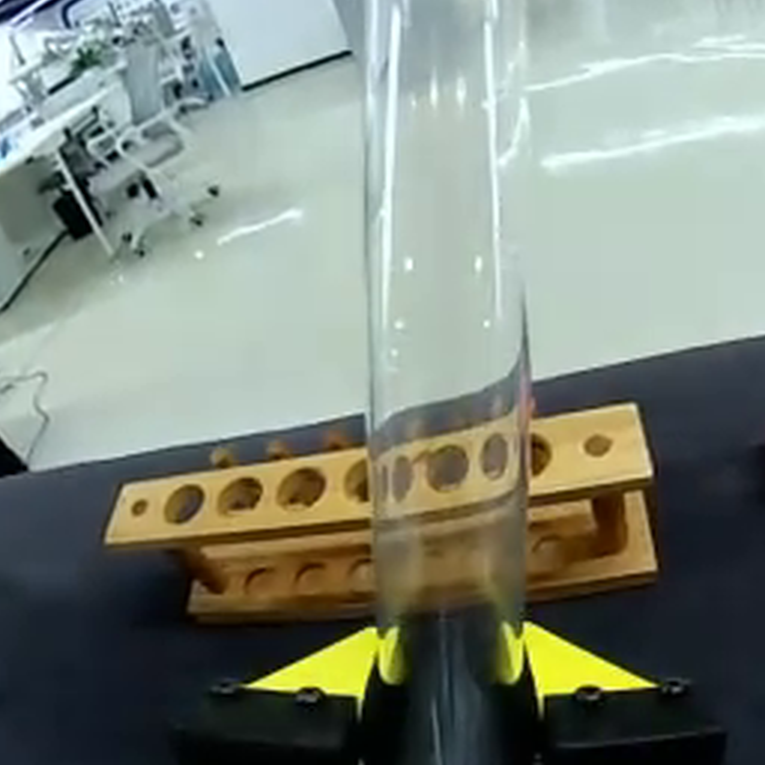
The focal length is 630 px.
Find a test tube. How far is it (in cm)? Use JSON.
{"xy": [443, 58], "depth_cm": 9.8}
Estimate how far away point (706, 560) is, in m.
0.271
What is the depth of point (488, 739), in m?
0.089
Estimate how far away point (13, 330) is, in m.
2.614
